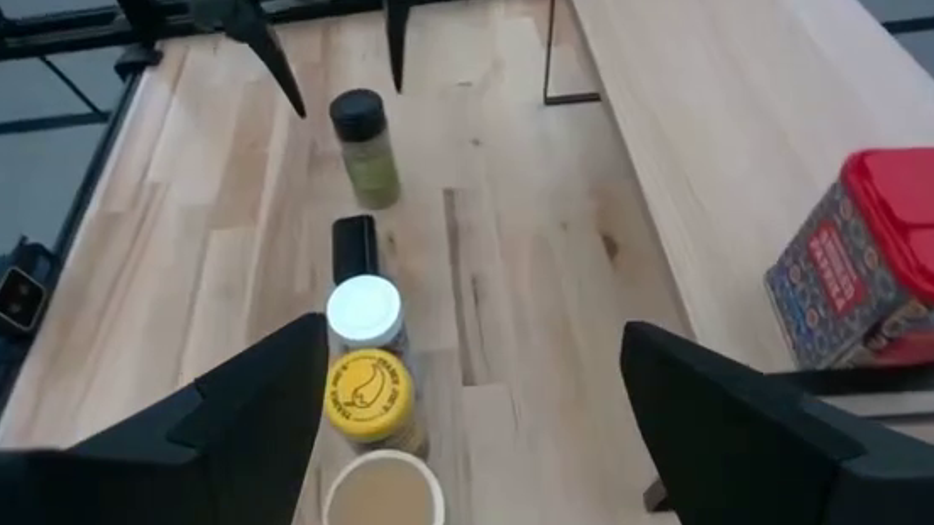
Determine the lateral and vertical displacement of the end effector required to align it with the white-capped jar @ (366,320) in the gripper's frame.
46 mm to the left / 97 mm down
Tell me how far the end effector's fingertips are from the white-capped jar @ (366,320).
~218 mm
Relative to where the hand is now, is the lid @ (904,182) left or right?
right
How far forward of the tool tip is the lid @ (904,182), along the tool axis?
~90 mm
